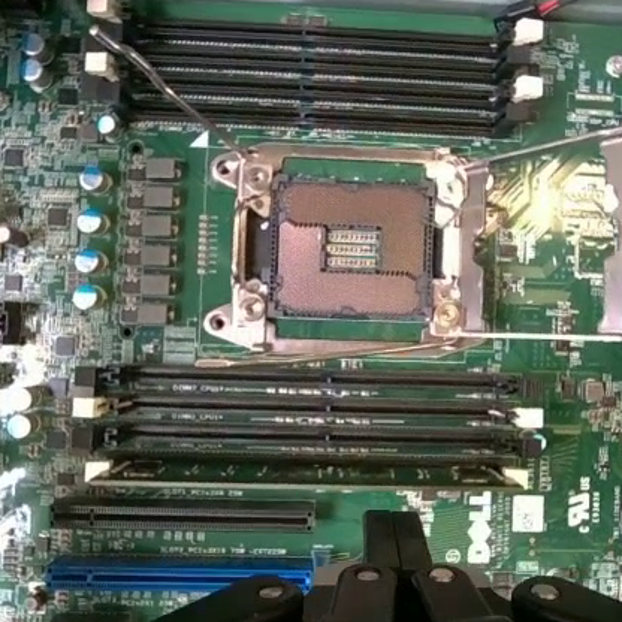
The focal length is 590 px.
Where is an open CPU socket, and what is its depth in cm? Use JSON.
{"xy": [337, 253], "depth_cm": 21.5}
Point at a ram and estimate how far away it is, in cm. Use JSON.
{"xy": [314, 473], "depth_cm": 19.7}
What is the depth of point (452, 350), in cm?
21.5
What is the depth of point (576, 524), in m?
0.216
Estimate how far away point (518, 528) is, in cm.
21.5
